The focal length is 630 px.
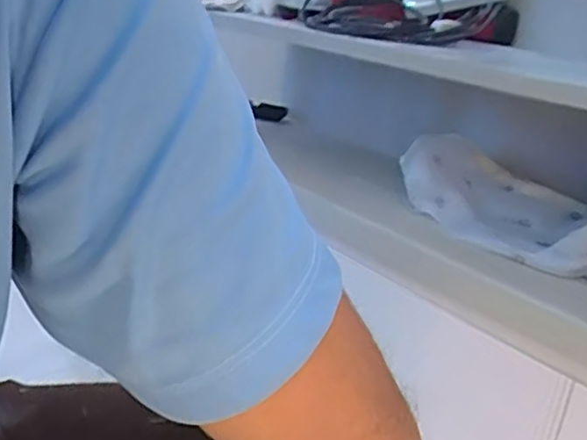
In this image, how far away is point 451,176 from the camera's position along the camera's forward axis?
0.82 m

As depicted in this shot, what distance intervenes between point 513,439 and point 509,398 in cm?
5.2

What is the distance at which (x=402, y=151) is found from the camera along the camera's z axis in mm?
804

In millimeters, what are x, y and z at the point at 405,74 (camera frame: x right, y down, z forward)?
(130, -169, 723)

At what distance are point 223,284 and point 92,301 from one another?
0.04 metres

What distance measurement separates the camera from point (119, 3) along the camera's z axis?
6.75 inches

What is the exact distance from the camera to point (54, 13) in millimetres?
163

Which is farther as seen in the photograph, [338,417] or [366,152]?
[366,152]

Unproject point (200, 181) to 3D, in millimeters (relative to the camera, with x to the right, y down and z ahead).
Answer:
(-29, -12, 199)

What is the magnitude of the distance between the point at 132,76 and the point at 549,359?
1.905 ft

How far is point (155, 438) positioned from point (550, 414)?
496mm

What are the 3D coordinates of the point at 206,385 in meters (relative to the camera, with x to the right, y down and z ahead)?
(-0.029, 0.056, 0.213)

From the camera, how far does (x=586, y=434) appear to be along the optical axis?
0.63 metres

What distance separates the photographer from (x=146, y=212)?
0.19 m

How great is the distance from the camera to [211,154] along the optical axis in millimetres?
199

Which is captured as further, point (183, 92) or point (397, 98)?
point (397, 98)

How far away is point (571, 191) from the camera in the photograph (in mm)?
803

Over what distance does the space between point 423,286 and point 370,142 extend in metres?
0.21

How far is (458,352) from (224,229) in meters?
0.59

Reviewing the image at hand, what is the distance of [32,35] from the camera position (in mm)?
162

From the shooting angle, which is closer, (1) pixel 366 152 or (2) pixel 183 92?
(2) pixel 183 92

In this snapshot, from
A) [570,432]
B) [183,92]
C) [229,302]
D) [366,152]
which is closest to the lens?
[183,92]

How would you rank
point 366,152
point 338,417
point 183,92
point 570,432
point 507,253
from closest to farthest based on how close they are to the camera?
1. point 183,92
2. point 338,417
3. point 570,432
4. point 507,253
5. point 366,152
